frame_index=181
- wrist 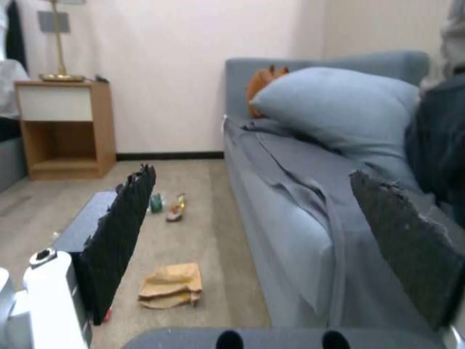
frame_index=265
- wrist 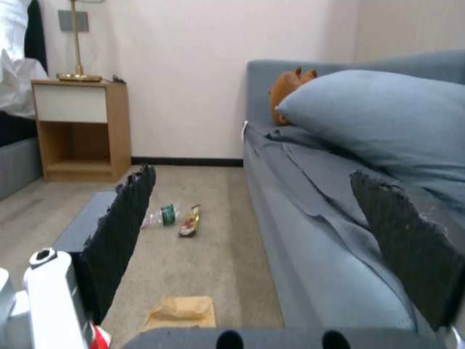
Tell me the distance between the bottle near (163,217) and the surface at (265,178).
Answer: 0.51 m.
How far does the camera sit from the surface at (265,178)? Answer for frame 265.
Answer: 0.76 m.
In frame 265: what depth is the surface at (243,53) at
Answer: 1.63 m.
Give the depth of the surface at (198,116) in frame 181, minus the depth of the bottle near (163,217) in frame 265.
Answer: 0.78 m.
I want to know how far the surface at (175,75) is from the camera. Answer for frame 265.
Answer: 1.63 m.
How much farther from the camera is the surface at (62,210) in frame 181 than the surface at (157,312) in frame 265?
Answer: 0.54 m.
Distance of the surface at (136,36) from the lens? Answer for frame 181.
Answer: 1.64 m.
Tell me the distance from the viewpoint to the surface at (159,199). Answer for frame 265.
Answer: 1.27 m.
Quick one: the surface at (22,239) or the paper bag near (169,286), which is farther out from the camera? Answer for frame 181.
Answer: The surface at (22,239).
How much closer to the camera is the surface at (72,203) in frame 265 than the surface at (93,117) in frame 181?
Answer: 0.23 m.
